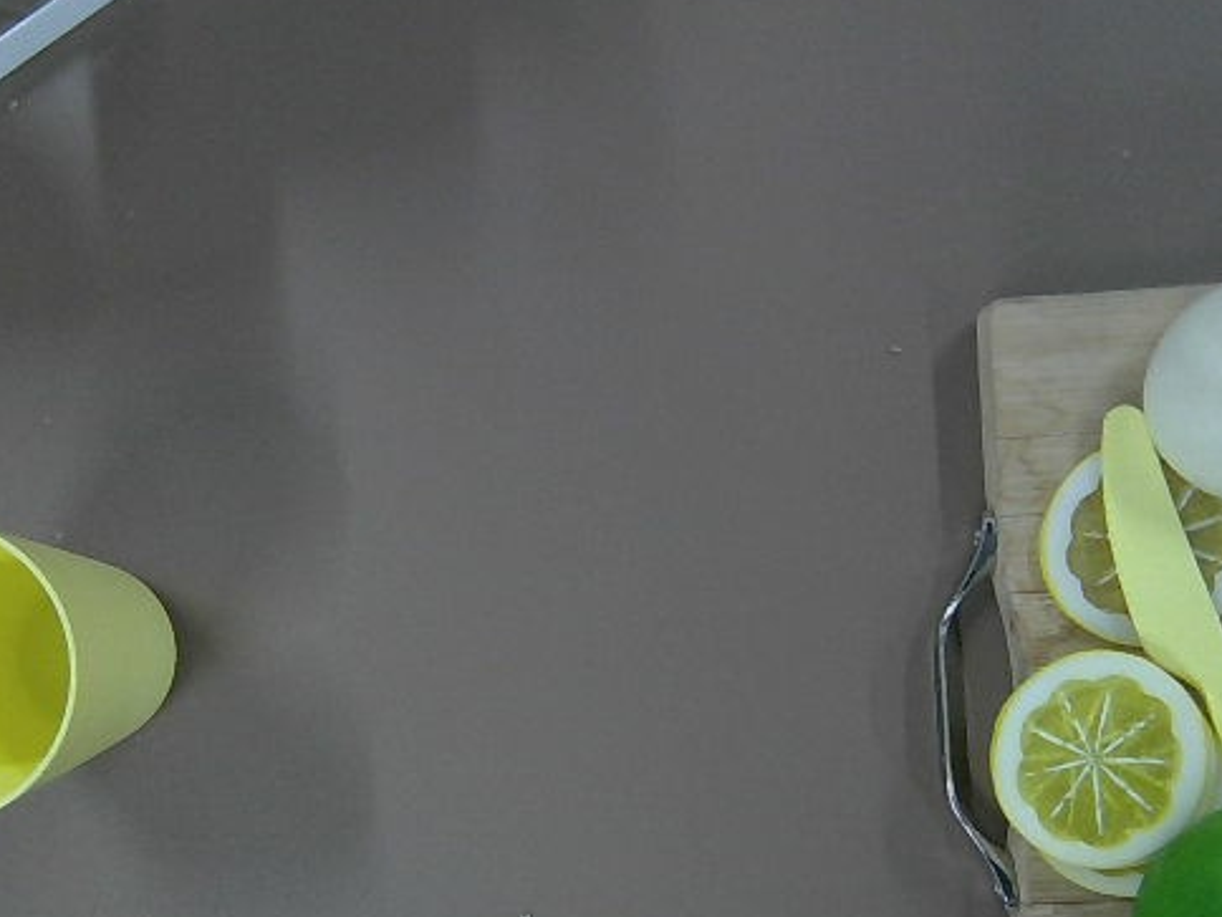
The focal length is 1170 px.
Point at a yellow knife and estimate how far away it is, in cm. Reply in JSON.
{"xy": [1167, 597], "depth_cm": 32.5}
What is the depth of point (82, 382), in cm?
37.1
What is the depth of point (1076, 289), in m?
0.351
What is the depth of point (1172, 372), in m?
0.311
